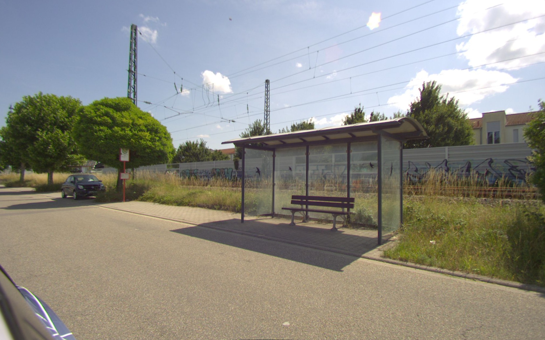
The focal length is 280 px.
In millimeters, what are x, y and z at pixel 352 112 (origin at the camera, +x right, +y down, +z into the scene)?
(9288, -6087, 31311)

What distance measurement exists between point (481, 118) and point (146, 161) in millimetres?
45326

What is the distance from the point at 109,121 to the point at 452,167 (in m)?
23.8

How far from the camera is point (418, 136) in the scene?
272 inches

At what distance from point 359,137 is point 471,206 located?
3270 millimetres

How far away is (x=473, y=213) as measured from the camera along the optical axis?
6.17 m

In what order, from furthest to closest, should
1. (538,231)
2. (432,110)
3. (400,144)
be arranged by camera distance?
(432,110) → (400,144) → (538,231)

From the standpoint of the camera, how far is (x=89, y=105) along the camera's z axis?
53.2 feet

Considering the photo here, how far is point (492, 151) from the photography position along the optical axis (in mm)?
20189

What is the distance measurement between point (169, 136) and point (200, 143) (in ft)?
129

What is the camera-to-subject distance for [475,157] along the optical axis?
20.8 m

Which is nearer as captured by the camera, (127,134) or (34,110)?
(127,134)

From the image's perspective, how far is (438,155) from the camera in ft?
73.8

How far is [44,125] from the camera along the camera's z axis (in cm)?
2558

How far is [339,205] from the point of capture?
7393mm

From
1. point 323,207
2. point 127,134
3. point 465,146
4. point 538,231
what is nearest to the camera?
point 538,231

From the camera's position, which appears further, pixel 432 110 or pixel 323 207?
pixel 432 110

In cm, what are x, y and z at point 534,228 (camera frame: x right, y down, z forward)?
(445, 97, 474)

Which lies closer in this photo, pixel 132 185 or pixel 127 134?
pixel 127 134

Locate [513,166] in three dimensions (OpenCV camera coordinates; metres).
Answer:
(16.82, -0.19, 19.46)

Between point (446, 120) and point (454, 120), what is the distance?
0.57 m

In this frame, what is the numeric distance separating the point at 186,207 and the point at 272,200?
470 centimetres

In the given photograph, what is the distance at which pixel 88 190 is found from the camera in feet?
57.1
